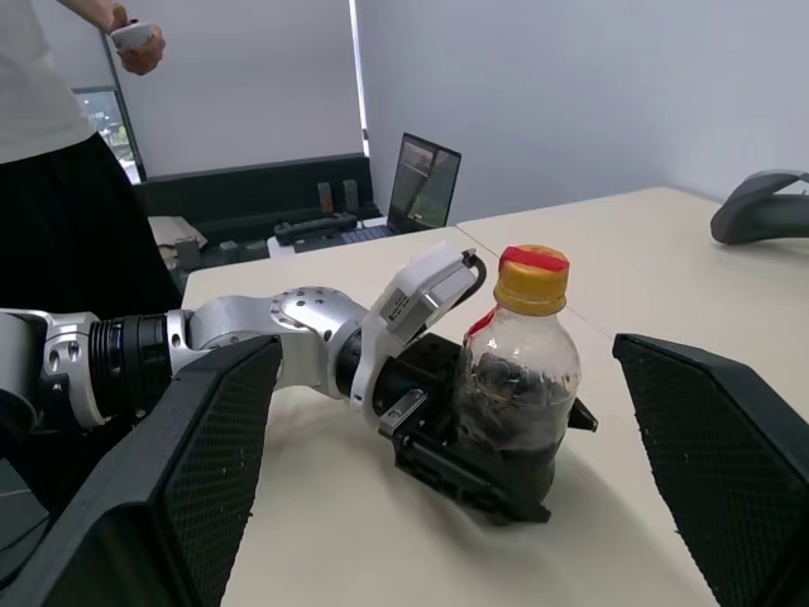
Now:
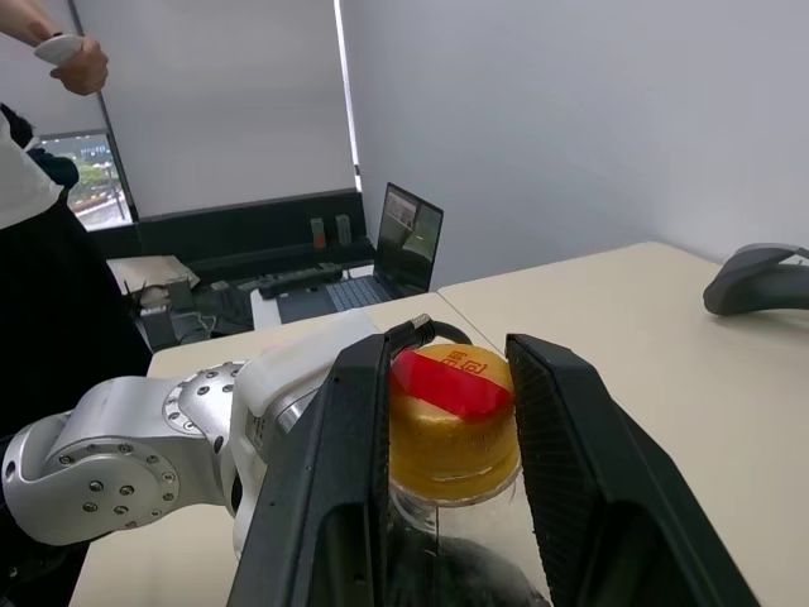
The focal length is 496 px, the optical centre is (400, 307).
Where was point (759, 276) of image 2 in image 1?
[764, 205]
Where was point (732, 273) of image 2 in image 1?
[739, 199]
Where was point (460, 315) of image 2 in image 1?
[481, 245]
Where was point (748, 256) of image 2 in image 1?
[755, 182]
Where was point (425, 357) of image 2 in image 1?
moved
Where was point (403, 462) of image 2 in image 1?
moved
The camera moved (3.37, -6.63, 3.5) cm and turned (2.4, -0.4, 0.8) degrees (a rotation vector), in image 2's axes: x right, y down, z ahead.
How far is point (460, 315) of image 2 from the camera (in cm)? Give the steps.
Same point in image 1: (481, 245)
Lens distortion: small
With the camera's turn undone = (481, 245) rotated by (-2.4, 0.4, -0.8) degrees = (483, 265)
Disparity in y = 265 - 315 = -50 px
Pixels from centre = 265 - 307 = -42 px
Depth = (focal length * move down - pixels from centre * move ahead) / disparity = (496 * (-6.63) - (-42) * 3.5) / (-50) = (-3288.48 - (-147)) / (-50) = -3141.48 / (-50) = 62.8 cm
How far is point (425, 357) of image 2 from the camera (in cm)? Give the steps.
Same point in image 1: it moved, so can't triangulate
Depth by eye ~ 10.2 cm
